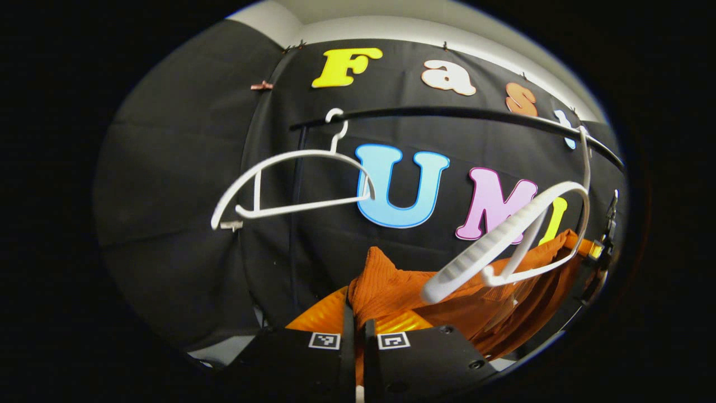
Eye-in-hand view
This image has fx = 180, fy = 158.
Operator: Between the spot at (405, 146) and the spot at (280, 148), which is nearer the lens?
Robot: The spot at (405, 146) is closer.
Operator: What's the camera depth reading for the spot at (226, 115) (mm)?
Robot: Roughly 493 mm from the viewpoint.
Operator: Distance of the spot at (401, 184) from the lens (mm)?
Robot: Approximately 601 mm.
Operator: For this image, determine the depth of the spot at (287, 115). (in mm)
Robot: It's 625 mm away.
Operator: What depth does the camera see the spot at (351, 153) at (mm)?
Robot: 601 mm.
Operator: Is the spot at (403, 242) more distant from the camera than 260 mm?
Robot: yes
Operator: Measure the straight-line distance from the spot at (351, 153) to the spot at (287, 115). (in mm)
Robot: Estimated: 348 mm.
